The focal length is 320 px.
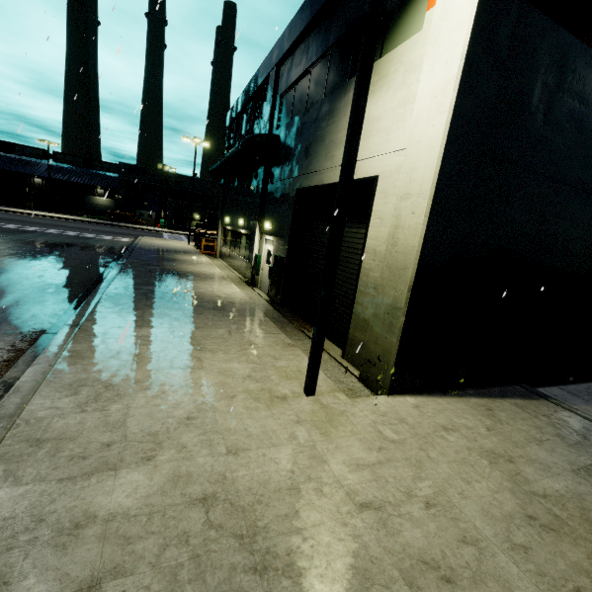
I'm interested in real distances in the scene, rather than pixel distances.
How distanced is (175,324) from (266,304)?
483cm

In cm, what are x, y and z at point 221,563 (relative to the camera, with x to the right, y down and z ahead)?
(-65, 236, 275)

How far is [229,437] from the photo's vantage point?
442 centimetres

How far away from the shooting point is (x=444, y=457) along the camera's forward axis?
4.65 meters

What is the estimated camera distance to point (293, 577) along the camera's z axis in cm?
272

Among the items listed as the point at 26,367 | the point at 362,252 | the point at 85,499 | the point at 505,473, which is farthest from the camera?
the point at 362,252

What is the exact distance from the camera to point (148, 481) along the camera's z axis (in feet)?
11.5

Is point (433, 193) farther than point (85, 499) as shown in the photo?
Yes

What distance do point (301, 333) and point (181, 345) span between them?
387cm

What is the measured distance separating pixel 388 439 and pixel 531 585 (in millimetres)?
2188

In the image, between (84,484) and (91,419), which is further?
(91,419)

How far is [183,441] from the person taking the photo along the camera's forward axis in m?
4.21

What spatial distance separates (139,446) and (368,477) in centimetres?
295

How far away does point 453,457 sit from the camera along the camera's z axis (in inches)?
184

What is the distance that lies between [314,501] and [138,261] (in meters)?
17.5

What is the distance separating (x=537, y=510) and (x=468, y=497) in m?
0.85

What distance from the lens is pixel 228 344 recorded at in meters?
7.80

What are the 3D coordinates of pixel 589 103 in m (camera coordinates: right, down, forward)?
(6.40, -4.20, 6.85)

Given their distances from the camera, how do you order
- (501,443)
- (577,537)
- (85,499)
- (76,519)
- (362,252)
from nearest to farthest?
(76,519), (85,499), (577,537), (501,443), (362,252)

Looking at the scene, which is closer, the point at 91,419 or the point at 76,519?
the point at 76,519

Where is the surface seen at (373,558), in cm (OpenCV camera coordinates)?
(74, 253, 298)

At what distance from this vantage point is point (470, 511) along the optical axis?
3706 mm

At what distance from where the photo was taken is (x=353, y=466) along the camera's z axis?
4176 millimetres
